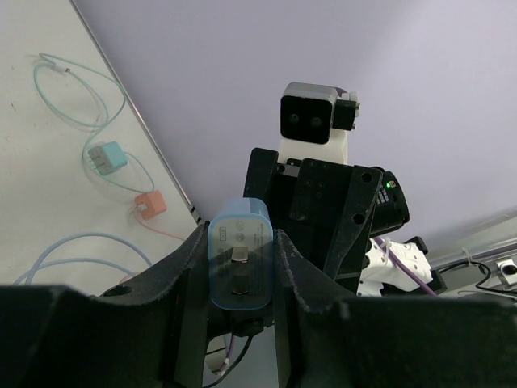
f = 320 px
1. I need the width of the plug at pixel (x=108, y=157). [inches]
1.8 inches
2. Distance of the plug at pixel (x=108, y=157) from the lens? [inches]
18.6 inches
